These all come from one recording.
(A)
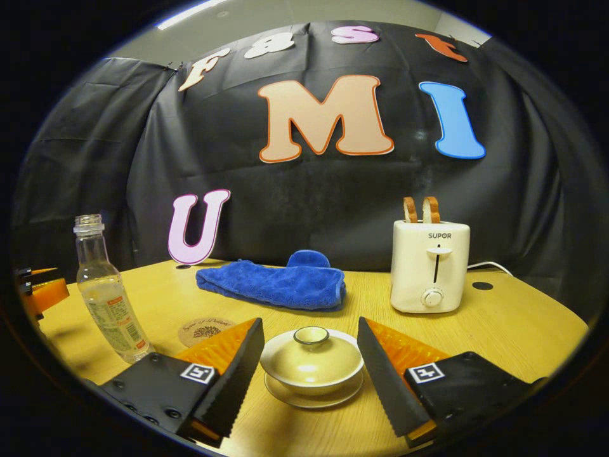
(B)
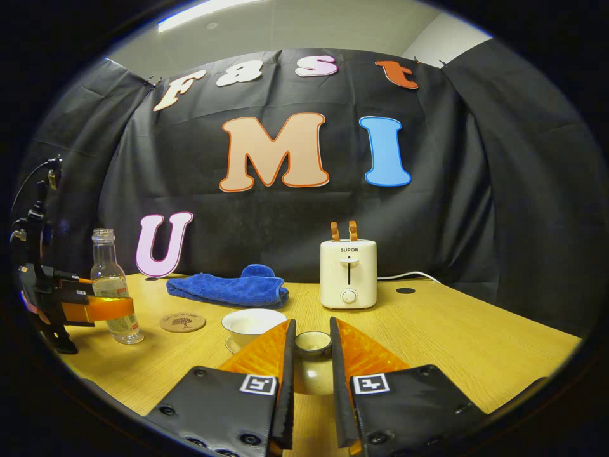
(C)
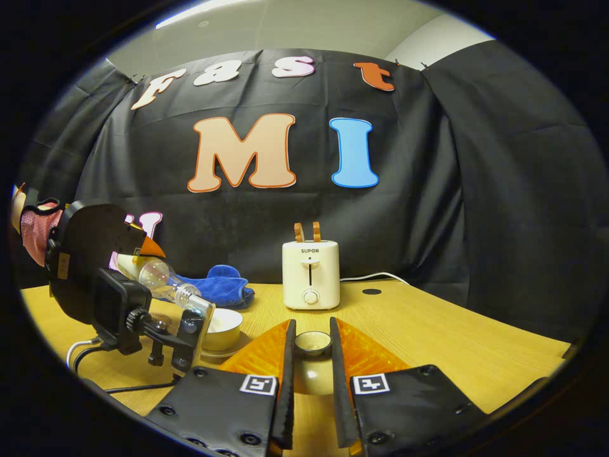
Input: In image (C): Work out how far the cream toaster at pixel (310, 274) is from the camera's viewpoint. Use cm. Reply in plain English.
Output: The estimated depth of the cream toaster at pixel (310, 274) from the camera is 41.9cm.
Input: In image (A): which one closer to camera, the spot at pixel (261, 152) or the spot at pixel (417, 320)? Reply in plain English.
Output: Between the spot at pixel (261, 152) and the spot at pixel (417, 320), the lens is nearest to the spot at pixel (417, 320).
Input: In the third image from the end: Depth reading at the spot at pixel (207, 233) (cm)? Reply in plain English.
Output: Seen from the camera, the spot at pixel (207, 233) lies at a depth of 65.2cm.
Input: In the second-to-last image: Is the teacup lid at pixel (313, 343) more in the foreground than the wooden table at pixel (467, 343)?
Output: Yes
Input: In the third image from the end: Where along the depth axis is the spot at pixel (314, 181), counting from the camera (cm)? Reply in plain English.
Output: Relative to the camera, the spot at pixel (314, 181) sits at a depth of 56.4cm.
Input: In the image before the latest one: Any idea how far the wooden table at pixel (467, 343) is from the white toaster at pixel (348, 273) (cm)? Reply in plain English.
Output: The distance separating the wooden table at pixel (467, 343) and the white toaster at pixel (348, 273) is roughly 28.5cm.
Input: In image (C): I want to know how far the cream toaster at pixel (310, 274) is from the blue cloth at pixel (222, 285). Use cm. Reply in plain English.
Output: Taking depth into account, the cream toaster at pixel (310, 274) and the blue cloth at pixel (222, 285) are 23.2cm apart.
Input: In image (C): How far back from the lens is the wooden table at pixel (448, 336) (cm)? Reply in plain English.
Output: The wooden table at pixel (448, 336) sits 21.9cm from the camera.
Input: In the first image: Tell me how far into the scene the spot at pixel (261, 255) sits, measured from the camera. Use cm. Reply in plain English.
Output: The distance from the camera to the spot at pixel (261, 255) is 66.1cm.
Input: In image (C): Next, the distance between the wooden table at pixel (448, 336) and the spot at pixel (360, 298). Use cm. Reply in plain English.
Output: The vector from the wooden table at pixel (448, 336) to the spot at pixel (360, 298) has a length of 28.9cm.
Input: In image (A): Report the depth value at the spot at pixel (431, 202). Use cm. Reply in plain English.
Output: The spot at pixel (431, 202) appears at a camera distance of 33.8cm.
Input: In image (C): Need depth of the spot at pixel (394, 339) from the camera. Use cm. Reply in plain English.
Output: The spot at pixel (394, 339) appears at a camera distance of 25.2cm.
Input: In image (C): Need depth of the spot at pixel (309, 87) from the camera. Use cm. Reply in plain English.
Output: In camera coordinates, the spot at pixel (309, 87) has a depth of 68.5cm.
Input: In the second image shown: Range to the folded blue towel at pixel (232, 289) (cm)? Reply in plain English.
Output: The picture puts the folded blue towel at pixel (232, 289) at a depth of 48.0cm.
